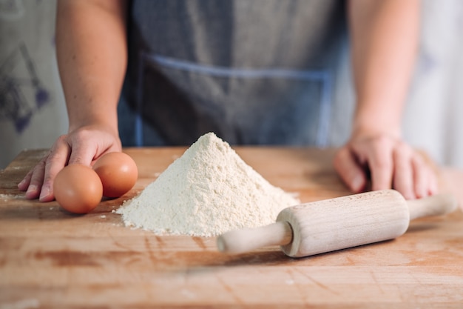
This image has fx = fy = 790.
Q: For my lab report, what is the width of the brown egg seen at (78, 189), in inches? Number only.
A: 2.0
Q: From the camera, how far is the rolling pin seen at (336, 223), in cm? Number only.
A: 81.5
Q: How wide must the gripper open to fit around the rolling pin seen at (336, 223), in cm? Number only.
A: 5.2
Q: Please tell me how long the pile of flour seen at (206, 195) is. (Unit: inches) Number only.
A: 7.8
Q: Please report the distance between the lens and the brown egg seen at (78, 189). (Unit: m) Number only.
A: 0.834
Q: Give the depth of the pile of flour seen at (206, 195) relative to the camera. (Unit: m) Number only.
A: 0.854
